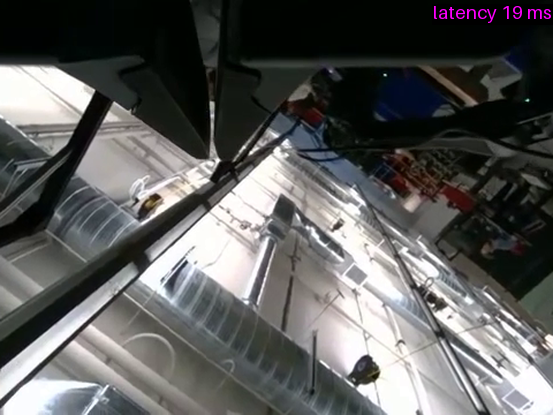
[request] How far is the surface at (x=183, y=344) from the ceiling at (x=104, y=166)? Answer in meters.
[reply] 2.04 m.
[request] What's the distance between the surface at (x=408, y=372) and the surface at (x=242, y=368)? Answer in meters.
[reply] 2.52 m.
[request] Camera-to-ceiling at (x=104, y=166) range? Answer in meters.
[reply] 3.59 m.
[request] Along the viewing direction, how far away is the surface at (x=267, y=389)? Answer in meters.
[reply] 2.62 m.
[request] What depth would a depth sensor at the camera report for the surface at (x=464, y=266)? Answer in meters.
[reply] 5.87 m.
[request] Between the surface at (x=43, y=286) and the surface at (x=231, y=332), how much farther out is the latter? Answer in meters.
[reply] 0.45 m.
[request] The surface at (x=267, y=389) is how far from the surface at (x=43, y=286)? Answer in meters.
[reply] 1.65 m.
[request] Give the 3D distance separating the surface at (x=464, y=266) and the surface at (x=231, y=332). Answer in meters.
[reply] 4.51 m.
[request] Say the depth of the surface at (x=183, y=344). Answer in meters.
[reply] 2.52 m.
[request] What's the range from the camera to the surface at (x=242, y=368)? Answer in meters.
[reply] 2.60 m.
